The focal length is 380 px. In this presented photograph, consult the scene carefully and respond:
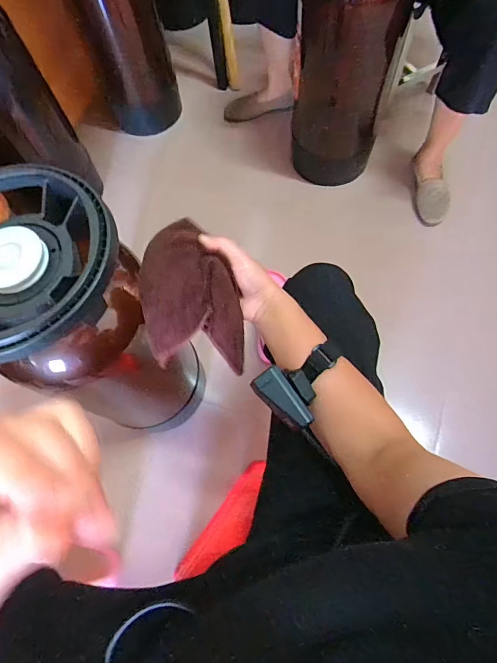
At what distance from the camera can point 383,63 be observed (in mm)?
876

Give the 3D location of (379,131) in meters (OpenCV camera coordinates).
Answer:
(0.446, -0.681, 1.304)

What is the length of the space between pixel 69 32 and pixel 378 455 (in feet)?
4.454

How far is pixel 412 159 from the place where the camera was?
1.190m

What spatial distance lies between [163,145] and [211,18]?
42.2cm

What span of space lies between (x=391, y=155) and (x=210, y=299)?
1.142m

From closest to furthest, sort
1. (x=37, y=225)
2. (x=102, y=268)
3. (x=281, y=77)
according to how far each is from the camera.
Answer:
1. (x=102, y=268)
2. (x=37, y=225)
3. (x=281, y=77)

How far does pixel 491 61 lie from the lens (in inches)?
33.07

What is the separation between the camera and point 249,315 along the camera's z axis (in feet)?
1.473

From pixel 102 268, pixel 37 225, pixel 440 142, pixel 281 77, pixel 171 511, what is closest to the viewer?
pixel 102 268

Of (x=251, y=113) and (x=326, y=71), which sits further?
(x=251, y=113)

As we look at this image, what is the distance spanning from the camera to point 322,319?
0.531 m

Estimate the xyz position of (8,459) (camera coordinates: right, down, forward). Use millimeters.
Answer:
(-78, 42, 125)

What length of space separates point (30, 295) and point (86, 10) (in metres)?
1.045

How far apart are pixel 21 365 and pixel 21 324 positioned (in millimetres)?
117

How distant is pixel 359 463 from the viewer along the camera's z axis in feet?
1.233

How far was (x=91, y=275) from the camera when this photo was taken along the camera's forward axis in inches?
14.94

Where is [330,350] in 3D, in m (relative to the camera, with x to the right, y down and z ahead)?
(0.114, 0.027, 0.530)

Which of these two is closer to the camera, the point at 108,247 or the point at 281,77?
the point at 108,247

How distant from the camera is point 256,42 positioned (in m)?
1.241

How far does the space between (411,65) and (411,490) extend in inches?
59.92

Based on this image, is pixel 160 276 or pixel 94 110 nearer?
pixel 160 276

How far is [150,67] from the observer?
1.197 meters
